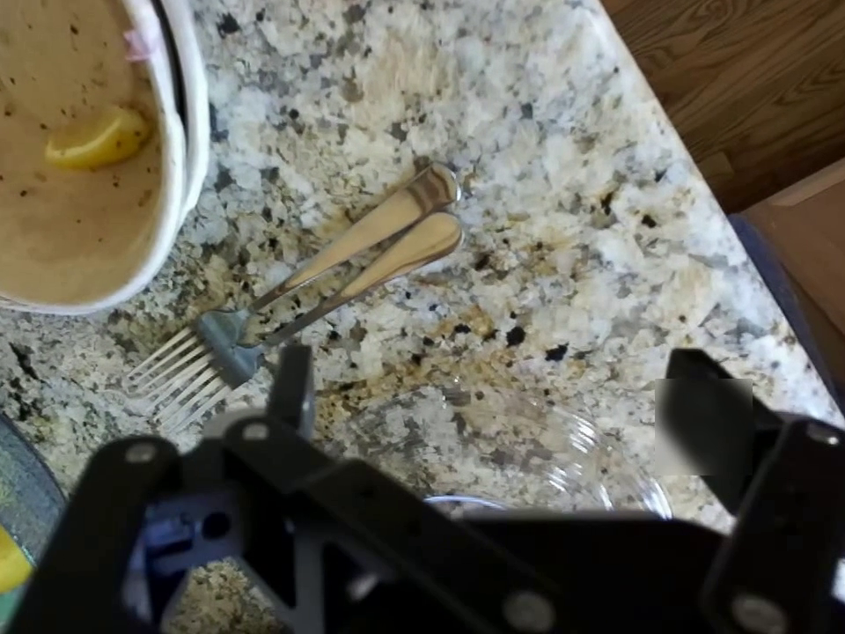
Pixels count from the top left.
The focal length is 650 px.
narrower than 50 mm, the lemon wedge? Yes.
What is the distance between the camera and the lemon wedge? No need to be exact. 280 mm.
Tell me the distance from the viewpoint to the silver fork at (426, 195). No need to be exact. 296 mm.
